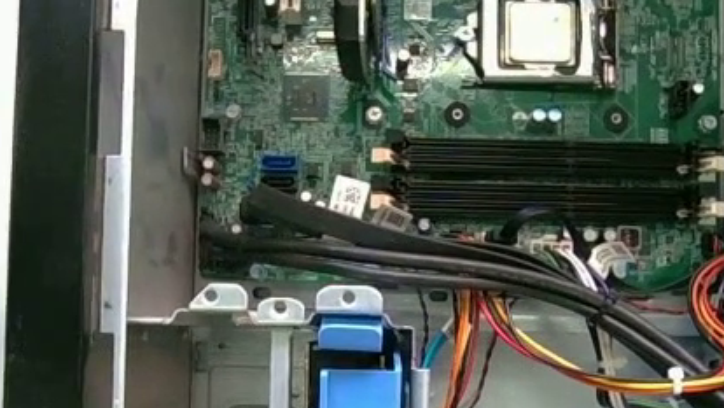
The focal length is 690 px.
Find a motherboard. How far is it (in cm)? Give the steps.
Position in the image: (443, 56)
Edge pixels: (203, 84), (719, 84)
Size in the image = 719 - 203 = 516 px
True size ≈ 24.8 cm
Distance from the camera = focal length * true size / size in the image = 690 * 24.8 / 516 = 33.2 cm
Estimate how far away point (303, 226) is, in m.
0.262
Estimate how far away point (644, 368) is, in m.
0.319
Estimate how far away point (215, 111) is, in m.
0.328
